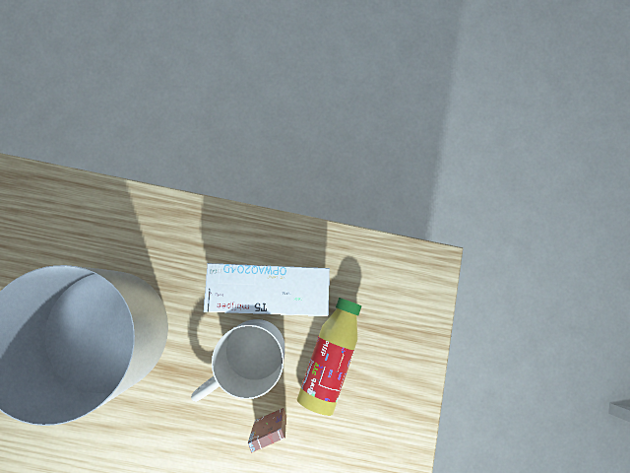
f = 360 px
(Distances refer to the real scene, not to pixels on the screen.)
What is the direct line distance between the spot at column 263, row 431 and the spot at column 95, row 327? 9.5 inches
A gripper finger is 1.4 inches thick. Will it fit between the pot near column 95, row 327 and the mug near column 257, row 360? yes
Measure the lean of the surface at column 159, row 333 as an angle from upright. 1 deg
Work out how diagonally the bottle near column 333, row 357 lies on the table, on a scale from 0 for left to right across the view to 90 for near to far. 70 deg
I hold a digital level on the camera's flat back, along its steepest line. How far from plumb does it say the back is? 82 deg
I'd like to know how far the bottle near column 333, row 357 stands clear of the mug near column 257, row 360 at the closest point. 1.2 inches
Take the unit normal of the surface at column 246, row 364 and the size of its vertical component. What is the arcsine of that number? 90 deg
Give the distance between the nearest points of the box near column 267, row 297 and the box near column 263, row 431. 4.6 inches
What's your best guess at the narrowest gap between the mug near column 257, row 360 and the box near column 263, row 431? 1.6 inches
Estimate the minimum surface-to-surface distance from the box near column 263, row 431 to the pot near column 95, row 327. 5.4 inches
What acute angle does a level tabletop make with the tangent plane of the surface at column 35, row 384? 89 deg
